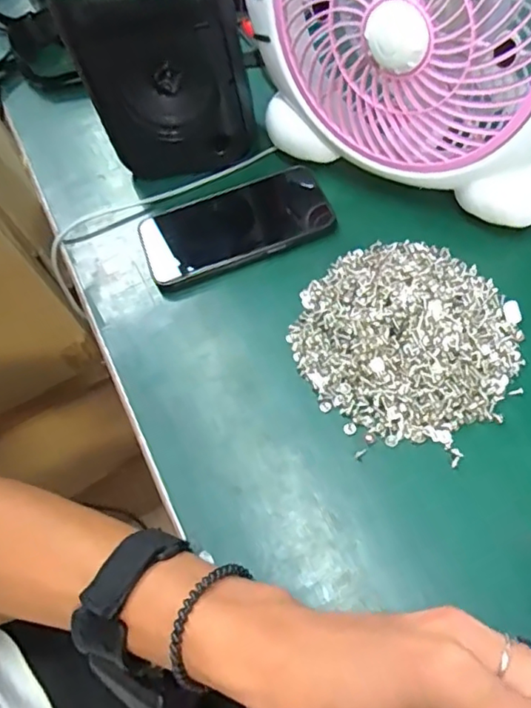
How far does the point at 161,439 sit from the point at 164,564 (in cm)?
9.3

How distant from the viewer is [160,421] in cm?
39.4

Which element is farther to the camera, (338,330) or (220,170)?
(220,170)

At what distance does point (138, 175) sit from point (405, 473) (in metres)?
0.341

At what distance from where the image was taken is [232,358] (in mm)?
412

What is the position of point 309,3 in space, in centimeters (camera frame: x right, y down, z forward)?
(3.2, -23.2, 37.9)

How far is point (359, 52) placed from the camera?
1.219 feet

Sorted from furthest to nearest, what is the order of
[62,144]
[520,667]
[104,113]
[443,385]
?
1. [62,144]
2. [104,113]
3. [443,385]
4. [520,667]

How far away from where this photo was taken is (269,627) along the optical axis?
272 mm

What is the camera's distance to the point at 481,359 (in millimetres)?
367

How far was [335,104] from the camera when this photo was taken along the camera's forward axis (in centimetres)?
41.9

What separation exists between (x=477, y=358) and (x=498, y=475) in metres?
0.078

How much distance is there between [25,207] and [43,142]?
8.6 cm

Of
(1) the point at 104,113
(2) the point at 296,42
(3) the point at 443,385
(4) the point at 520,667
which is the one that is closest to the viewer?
(4) the point at 520,667

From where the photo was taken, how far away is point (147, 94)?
18.06 inches

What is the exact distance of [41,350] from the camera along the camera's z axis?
58.2 cm

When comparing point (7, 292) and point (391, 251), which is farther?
point (7, 292)

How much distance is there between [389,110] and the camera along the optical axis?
393 millimetres

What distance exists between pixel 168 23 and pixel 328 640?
40.3 cm

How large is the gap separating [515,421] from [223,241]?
0.340 m

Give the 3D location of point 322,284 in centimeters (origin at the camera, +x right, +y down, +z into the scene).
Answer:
(4.5, -5.2, 42.5)

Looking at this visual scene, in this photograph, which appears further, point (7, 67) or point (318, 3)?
point (7, 67)

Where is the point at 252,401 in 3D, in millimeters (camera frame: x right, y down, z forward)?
(-6, 32, 393)
